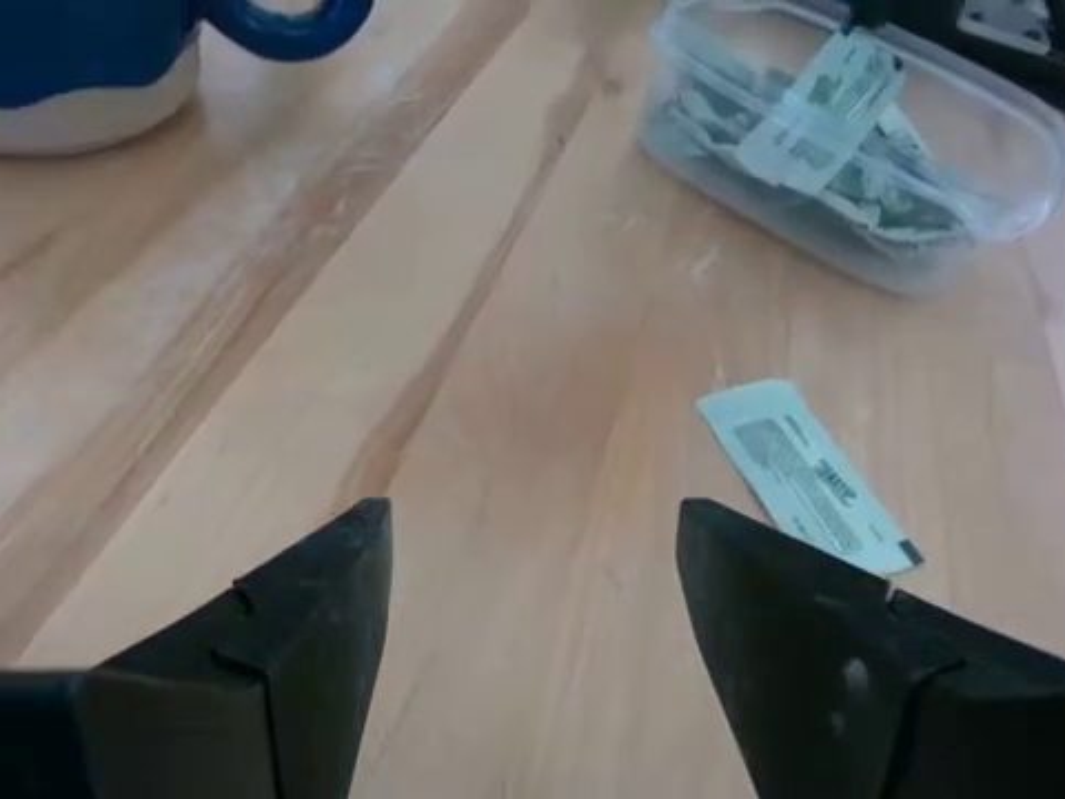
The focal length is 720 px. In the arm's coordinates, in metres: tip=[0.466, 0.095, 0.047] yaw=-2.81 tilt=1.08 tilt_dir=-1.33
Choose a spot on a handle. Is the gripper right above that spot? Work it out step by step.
Handle: at (285, 36)
Spot straight below the gripper: (469, 656)
Error right in the image ≈ -0.068 m
Error up in the image ≈ 0.189 m
Image right, in the arm's axes = (cos(yaw), sin(yaw)) = (cos(-2.81), sin(-2.81)) = (-0.946, -0.326)
Image up, in the arm's axes = (-sin(yaw), cos(yaw)) = (0.326, -0.946)
Move = error right * image right + error up * image up = -0.068 * (-0.946, -0.326) + 0.189 * (0.326, -0.946) = (0.126, -0.157) m
Goal = tip + move = (0.466, 0.095) + (0.126, -0.157) = (0.592, -0.062) m
Distance to move = sqrt(0.126^2 + (-0.157)^2) = 0.201 m
Lined up (within 0.02 m)? 0.201 >= 0.02, so no
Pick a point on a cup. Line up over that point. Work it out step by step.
Cup: at (7, 76)
Spot straight below the gripper: (469, 656)
Error right in the image ≈ -0.133 m
Error up in the image ≈ 0.135 m
Image right, in the arm's axes = (cos(yaw), sin(yaw)) = (cos(-2.81), sin(-2.81)) = (-0.946, -0.326)
Image up, in the arm's axes = (-sin(yaw), cos(yaw)) = (0.326, -0.946)
Move = error right * image right + error up * image up = -0.133 * (-0.946, -0.326) + 0.135 * (0.326, -0.946) = (0.170, -0.084) m
Goal = tip + move = (0.466, 0.095) + (0.170, -0.084) = (0.636, 0.011) m
Distance to move = sqrt(0.170^2 + (-0.084)^2) = 0.190 m
Already lined up (within 0.02 m)? 0.190 >= 0.02, so no
